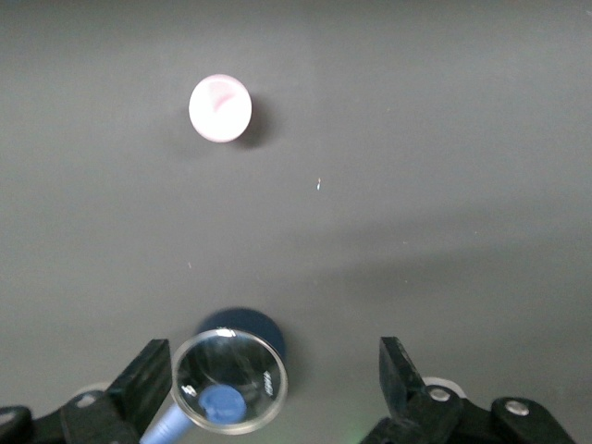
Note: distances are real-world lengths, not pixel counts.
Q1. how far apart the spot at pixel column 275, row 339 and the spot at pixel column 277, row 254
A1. About 132 mm.

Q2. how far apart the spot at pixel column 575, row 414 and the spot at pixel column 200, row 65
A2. About 860 mm.

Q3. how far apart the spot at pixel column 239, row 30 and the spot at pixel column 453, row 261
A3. About 475 mm.

